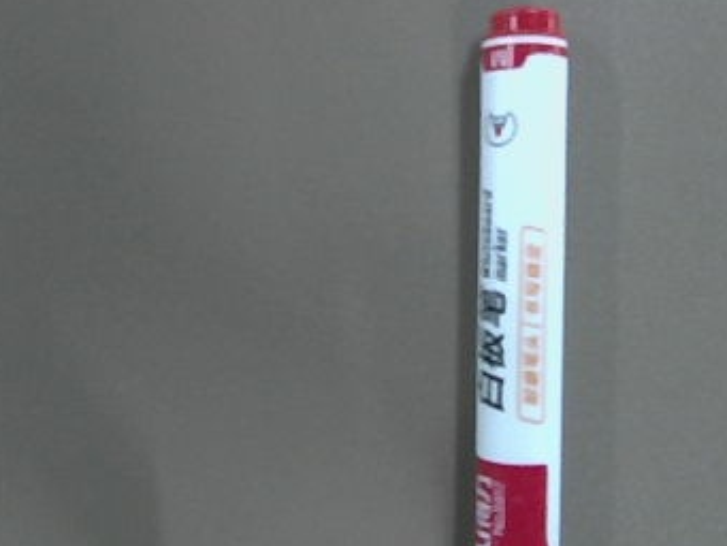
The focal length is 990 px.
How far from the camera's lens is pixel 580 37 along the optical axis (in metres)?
0.180

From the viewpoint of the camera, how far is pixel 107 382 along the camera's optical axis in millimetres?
183

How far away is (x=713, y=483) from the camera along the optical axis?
18.3cm

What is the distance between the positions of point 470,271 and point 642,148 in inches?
1.55

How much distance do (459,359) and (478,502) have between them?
0.025 meters

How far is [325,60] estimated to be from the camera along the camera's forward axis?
180 mm

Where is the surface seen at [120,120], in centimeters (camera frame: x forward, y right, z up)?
(18.0, -4.4, 2.8)

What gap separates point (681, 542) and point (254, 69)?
0.383 ft

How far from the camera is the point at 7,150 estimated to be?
18.1cm

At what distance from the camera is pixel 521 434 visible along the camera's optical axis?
166 mm

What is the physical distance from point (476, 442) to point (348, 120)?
0.208 ft

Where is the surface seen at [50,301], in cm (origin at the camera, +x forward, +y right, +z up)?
(18.2, -5.7, -0.5)

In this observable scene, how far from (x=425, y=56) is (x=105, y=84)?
5.9 cm

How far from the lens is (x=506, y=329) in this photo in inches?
6.56

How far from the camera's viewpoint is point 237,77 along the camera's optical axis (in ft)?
0.590

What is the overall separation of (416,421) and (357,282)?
0.090ft

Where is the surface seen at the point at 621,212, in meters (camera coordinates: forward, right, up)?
(0.181, 0.048, 0.011)

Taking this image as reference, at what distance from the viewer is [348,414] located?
183 millimetres
